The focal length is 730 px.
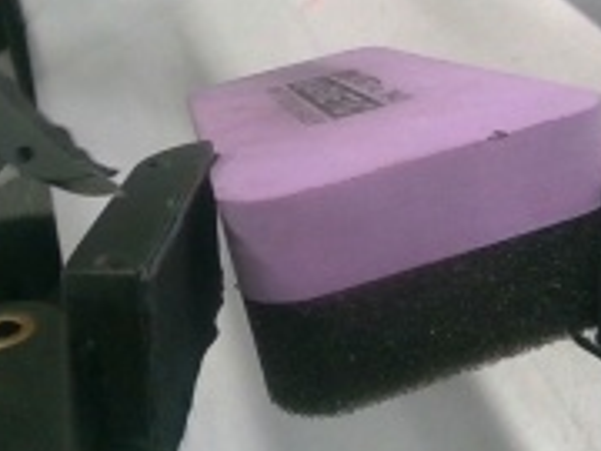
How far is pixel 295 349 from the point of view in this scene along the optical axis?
79 mm

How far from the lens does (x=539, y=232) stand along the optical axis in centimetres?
8.0

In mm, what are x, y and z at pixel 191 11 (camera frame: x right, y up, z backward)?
(-45, 89, -296)

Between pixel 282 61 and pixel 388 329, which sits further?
pixel 282 61

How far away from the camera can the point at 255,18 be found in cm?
28.0

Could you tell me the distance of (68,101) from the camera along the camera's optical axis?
290mm

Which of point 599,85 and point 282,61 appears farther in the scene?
point 282,61

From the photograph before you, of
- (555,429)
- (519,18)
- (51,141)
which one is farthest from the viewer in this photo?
(519,18)

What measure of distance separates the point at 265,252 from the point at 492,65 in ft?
0.565

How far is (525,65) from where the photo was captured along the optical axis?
22.0 cm

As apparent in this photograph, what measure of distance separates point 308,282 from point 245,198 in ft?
0.035

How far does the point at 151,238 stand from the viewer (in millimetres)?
72

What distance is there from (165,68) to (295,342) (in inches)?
8.74

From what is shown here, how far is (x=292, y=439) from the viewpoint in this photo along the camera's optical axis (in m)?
0.181

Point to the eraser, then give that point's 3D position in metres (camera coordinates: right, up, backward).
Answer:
(405, 192), at (0.011, 0.004, -0.074)

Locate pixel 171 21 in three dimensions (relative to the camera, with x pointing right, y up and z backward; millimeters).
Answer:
(-53, 85, -297)

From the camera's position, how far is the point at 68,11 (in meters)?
0.327
